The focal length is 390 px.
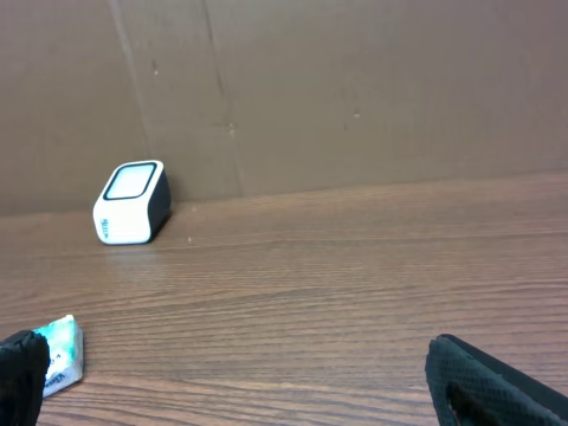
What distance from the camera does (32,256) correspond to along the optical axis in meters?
0.557

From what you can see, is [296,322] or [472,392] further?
[296,322]

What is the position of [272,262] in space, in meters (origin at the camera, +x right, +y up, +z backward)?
(-0.015, -0.059, -0.463)

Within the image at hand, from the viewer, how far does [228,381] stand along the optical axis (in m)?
0.312

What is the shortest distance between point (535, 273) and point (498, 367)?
0.369 metres

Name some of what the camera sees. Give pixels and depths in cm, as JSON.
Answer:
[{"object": "brown cardboard wall", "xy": [344, 82], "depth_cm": 55.5}, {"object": "scanner", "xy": [131, 202], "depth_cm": 53.0}]

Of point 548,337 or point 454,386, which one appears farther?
point 548,337

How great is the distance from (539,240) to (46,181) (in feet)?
2.572

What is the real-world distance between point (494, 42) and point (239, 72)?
0.337 m

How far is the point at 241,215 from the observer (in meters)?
0.586

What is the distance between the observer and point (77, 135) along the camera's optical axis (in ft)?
2.116

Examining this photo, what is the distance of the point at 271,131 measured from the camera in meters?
0.601

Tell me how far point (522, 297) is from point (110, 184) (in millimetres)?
536

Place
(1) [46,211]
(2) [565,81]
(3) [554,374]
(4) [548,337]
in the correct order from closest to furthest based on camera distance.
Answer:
(3) [554,374] < (4) [548,337] < (2) [565,81] < (1) [46,211]

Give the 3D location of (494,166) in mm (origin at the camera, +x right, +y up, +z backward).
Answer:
(303, 68, -588)

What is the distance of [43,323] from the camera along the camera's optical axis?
404mm

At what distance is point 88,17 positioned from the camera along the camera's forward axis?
0.550 meters

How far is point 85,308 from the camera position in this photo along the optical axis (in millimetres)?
423
